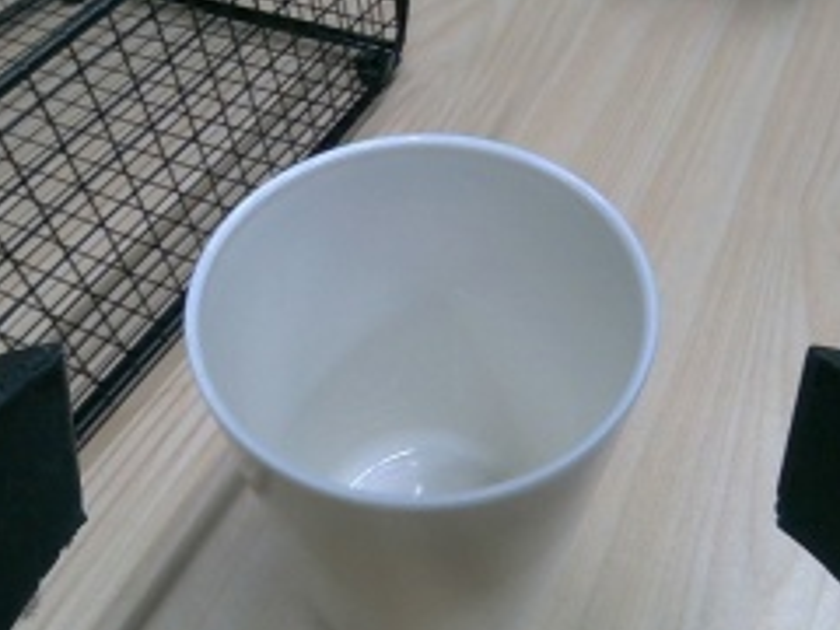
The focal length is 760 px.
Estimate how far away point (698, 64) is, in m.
0.312
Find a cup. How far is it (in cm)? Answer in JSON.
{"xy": [425, 390], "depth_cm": 19.5}
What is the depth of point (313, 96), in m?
0.316
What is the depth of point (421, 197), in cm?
14.9
